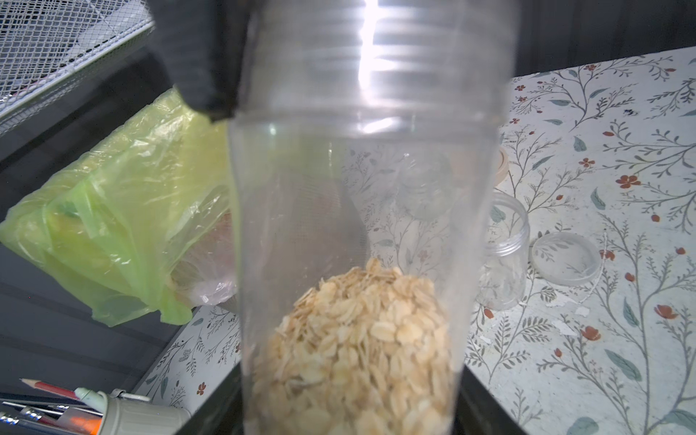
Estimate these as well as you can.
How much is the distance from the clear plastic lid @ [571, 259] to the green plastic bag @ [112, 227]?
396 mm
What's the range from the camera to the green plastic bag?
143 mm
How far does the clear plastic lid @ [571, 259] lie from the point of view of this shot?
260 mm
